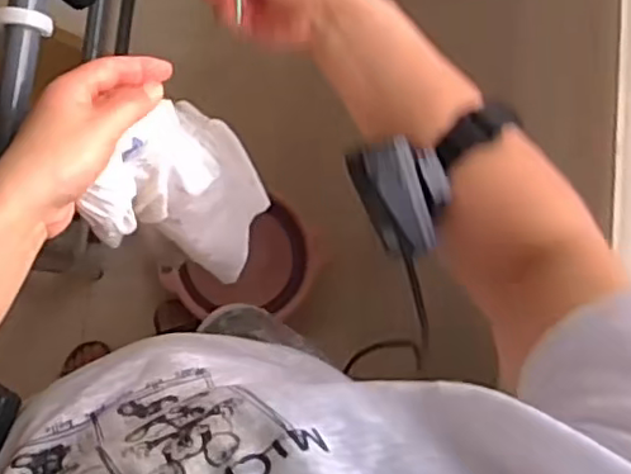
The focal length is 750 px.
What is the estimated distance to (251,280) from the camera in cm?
160.9

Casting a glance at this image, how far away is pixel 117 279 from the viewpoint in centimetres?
142.5

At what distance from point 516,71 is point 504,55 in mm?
42

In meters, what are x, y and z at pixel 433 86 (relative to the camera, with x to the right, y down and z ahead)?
(0.069, -0.092, 0.473)

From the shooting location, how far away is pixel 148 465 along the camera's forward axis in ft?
0.965

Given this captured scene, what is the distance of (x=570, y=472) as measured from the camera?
25.6cm

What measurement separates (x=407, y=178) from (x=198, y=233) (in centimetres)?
18.2

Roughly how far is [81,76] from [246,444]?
0.823ft

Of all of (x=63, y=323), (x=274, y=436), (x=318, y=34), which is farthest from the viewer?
(x=63, y=323)

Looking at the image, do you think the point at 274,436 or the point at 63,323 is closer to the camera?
the point at 274,436

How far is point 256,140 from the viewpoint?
1486mm

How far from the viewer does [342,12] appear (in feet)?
1.576

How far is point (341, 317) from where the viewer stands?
1473mm

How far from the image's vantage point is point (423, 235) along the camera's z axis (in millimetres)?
462

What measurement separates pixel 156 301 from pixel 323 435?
1.201 metres

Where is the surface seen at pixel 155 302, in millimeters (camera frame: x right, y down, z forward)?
(-320, 128, 1459)

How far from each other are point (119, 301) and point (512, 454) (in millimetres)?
1260

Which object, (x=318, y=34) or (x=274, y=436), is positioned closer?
(x=274, y=436)

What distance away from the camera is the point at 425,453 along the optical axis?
0.948 feet

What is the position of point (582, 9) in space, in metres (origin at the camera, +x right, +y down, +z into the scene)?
(0.213, -0.188, 0.656)

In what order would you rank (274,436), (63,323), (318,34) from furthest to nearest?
(63,323), (318,34), (274,436)

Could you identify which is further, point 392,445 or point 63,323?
point 63,323

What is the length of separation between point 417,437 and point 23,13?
364mm
